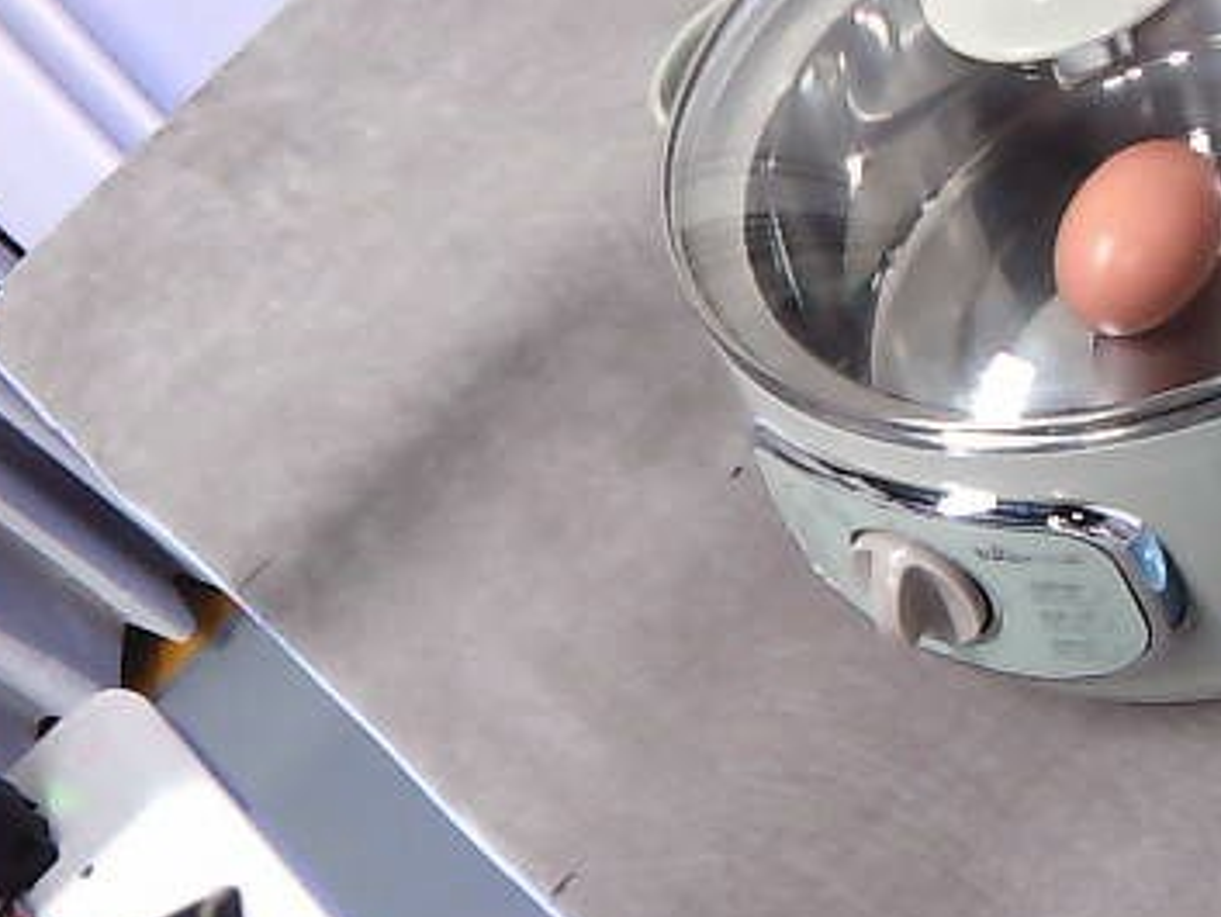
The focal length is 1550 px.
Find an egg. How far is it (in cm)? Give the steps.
Position in the image: (1139, 233)
Opposite edges: (1139, 140), (1139, 337)
Span in the image = 337 - 140 = 197 px
Actual span ≈ 5.5 cm
Depth = focal length × actual span / span in the image = 1550 × 5.5 / 197 = 43.3 cm
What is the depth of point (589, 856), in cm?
48.8
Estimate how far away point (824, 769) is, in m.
0.473
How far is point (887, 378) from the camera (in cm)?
45.1
